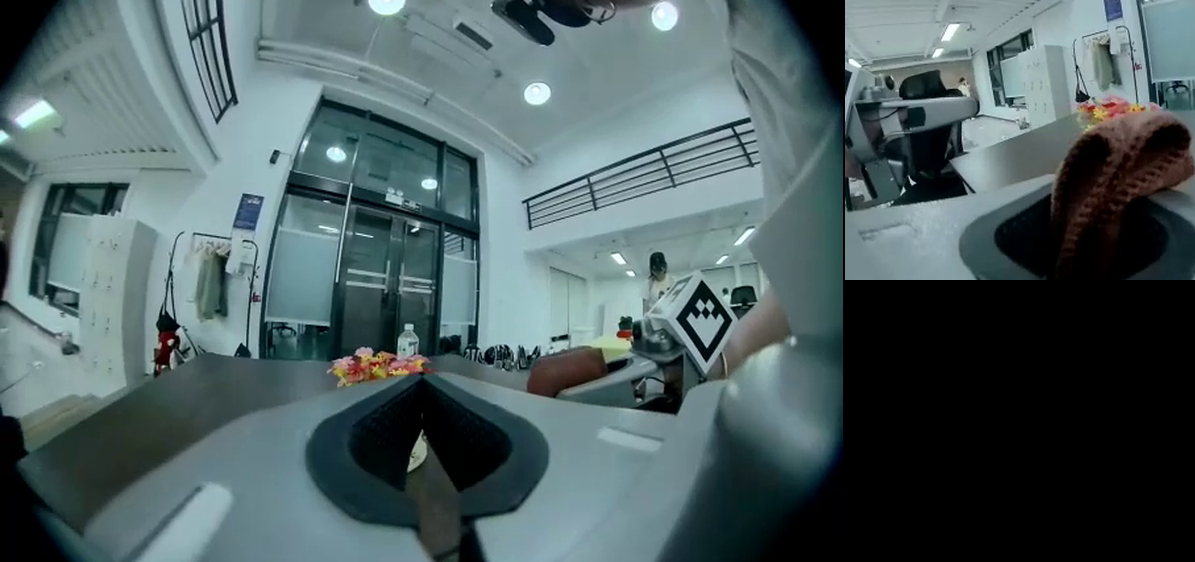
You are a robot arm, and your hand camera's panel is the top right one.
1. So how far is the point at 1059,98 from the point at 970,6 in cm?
248
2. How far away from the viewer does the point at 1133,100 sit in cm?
216
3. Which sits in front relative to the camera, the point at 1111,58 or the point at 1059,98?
point at 1111,58
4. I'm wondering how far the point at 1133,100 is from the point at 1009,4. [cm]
301
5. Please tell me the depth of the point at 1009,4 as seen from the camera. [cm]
305
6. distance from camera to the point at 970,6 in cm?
300
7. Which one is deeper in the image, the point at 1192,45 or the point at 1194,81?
point at 1194,81
